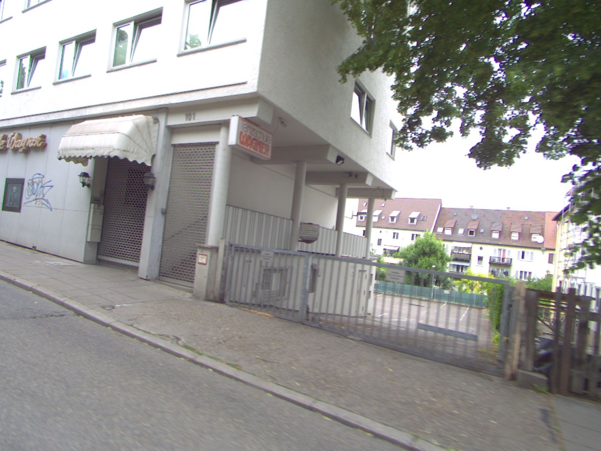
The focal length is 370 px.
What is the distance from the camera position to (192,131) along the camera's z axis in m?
8.69

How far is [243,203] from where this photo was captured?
38.3ft

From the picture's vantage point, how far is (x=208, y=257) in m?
7.77

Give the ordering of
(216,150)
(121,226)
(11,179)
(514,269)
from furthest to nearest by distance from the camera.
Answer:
(514,269) > (11,179) > (121,226) > (216,150)

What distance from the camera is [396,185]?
653 inches

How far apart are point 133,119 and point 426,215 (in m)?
63.6

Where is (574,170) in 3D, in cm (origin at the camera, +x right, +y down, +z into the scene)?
(458, -88, 642)

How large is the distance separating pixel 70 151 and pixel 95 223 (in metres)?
2.04

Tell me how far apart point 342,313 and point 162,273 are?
7718mm

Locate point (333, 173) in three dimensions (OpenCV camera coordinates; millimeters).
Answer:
(1236, -1872, 14101)

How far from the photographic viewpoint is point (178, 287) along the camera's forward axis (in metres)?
8.28

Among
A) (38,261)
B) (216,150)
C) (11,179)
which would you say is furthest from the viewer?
(11,179)

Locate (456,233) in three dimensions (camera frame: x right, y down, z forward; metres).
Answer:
(26.19, 1.42, 63.33)

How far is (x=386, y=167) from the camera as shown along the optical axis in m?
15.1

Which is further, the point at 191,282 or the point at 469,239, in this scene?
the point at 469,239

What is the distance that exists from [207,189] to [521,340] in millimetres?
7908

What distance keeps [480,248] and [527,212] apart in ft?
33.3

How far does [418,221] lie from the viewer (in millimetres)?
66047

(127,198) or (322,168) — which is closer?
(127,198)

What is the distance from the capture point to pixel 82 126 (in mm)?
9110

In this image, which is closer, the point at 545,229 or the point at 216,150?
the point at 216,150

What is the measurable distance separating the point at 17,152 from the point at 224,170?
29.7 feet

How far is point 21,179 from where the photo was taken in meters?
12.0
